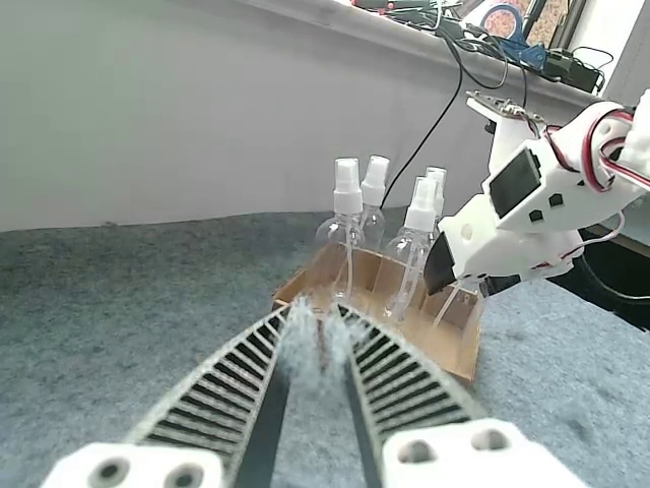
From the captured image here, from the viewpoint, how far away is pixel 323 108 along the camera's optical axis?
0.57m

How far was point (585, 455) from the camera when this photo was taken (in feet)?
1.08

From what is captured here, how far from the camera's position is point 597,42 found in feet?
3.73

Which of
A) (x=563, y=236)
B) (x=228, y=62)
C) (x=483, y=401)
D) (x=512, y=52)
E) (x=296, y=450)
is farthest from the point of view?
(x=512, y=52)

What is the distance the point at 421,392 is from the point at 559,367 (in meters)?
0.40

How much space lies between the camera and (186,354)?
0.33 meters

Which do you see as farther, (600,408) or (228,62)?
(228,62)

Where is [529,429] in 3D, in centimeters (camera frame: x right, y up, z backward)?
(15.2, -13.8, -34.1)

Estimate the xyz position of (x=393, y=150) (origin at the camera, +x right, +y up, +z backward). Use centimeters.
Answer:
(10.4, 13.9, -69.4)

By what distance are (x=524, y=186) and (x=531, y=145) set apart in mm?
19

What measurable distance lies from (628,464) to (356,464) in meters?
0.21

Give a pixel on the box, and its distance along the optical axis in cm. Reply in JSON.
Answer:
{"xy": [447, 351], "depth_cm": 40.9}

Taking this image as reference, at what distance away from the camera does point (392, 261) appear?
37.3 centimetres

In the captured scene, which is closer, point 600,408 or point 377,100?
point 600,408

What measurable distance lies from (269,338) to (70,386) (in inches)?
8.67

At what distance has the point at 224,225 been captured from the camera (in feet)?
1.81

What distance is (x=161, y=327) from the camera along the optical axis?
1.146 ft

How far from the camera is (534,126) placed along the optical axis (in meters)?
0.27
